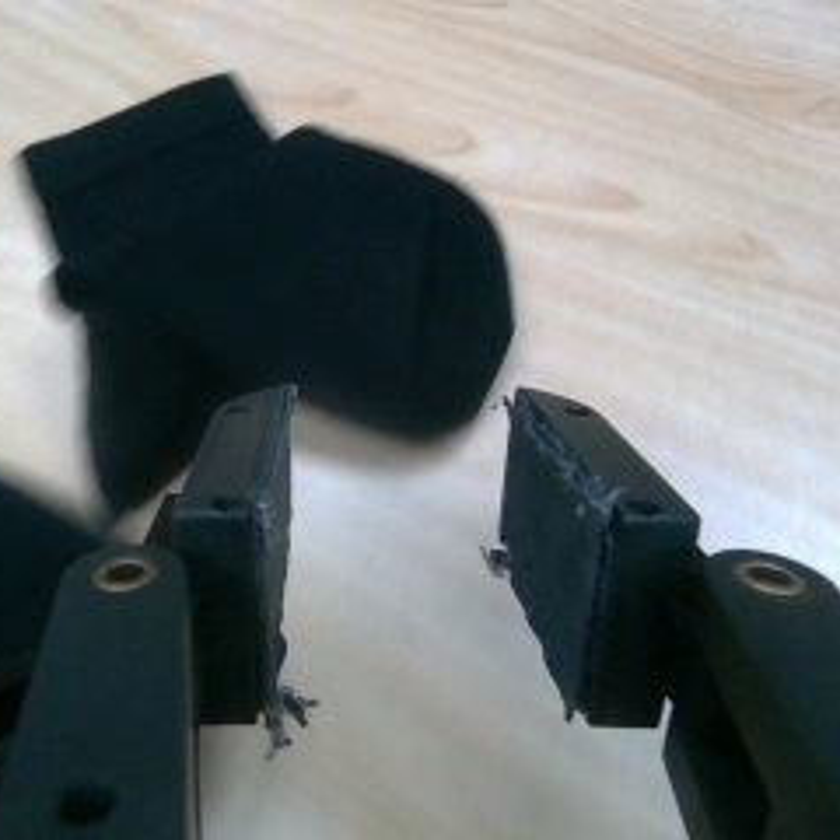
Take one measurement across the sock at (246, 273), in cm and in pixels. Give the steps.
Real span ≈ 11.1 cm
Edges: (85, 311), (488, 218)
Span in the image = √((488 − 85)² + (311 − 218)²) = 414 px
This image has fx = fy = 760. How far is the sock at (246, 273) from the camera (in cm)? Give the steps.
Depth = focal length × real span / span in the image = 760 × 11.1 / 414 = 20.4 cm
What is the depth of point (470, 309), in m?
0.194
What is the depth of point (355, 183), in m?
0.209
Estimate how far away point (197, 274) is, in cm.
20.0
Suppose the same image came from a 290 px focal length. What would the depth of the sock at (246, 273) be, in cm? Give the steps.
Depth = focal length × real span / span in the image = 290 × 11.1 / 414 = 7.8 cm
